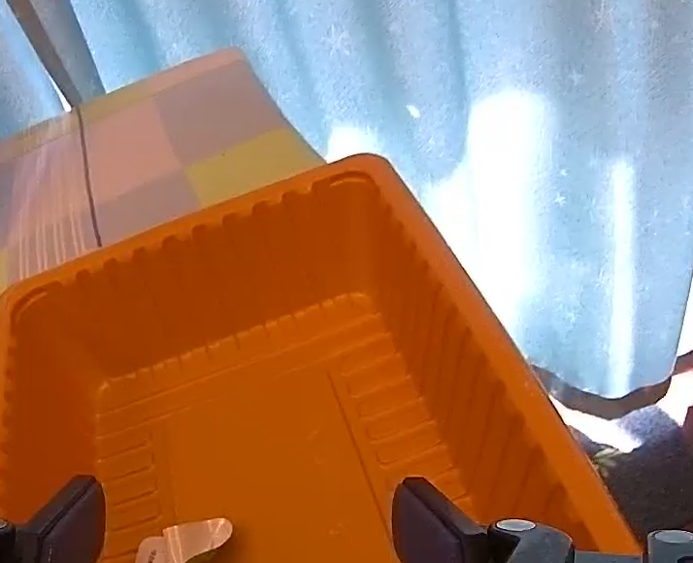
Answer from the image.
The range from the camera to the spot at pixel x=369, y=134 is 83.4 cm.
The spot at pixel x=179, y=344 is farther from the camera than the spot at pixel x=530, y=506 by 14.7 cm.
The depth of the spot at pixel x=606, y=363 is 106.2 cm.
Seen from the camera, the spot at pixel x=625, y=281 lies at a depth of 95.8 cm.
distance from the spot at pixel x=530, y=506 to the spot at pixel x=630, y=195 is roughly 72.7 cm
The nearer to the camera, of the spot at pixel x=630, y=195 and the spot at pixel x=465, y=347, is the spot at pixel x=465, y=347.
